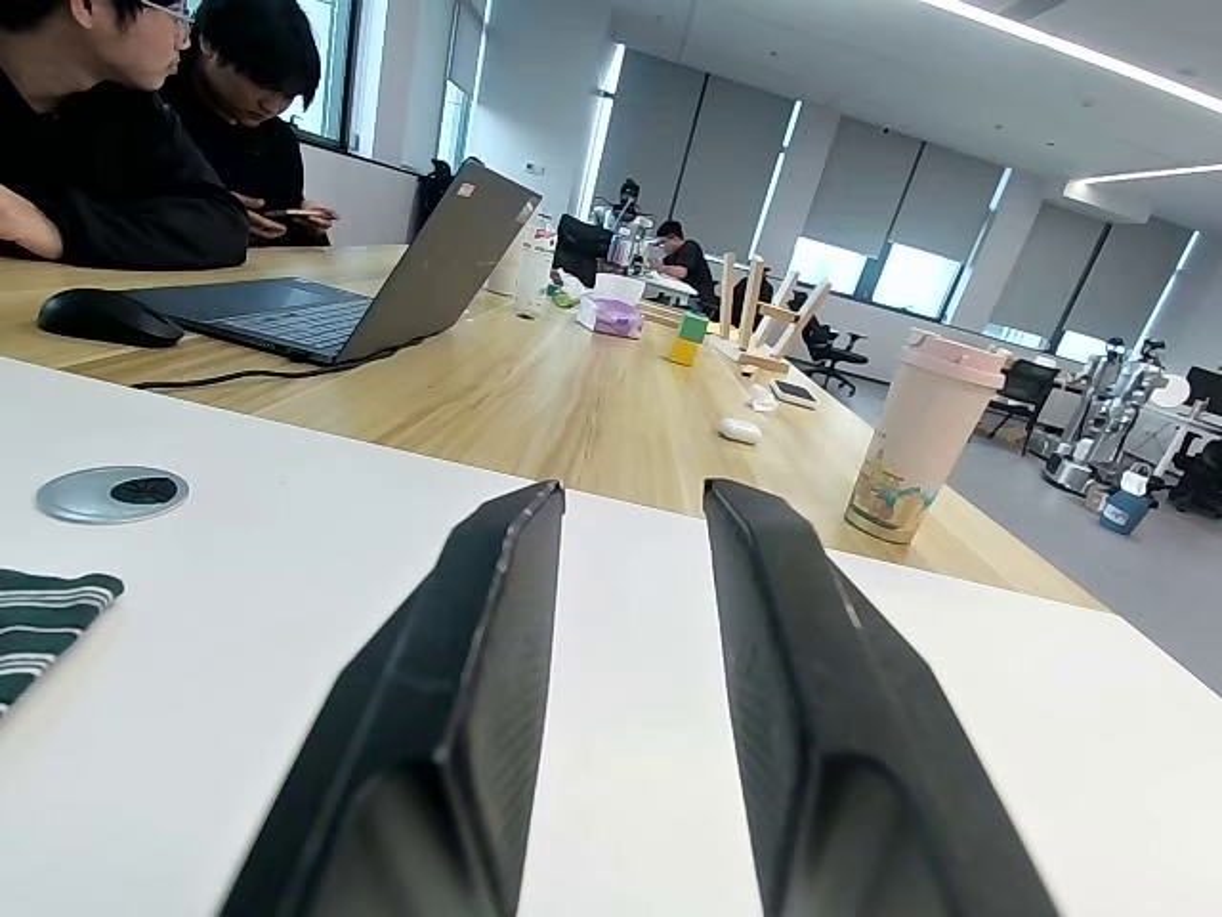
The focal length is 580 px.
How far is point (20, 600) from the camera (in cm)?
21.4
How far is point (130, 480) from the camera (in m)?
0.314
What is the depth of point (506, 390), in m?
0.675
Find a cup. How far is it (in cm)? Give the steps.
Location: (925, 432)
Edge pixels: (887, 540), (962, 344)
Span in pixels = sqrt((962 - 887)^2 + (540 - 344)^2) = 210 px
Physical span: about 17.5 cm
Depth = focal length * physical span / span in pixels = 580 * 17.5 / 210 = 48.3 cm
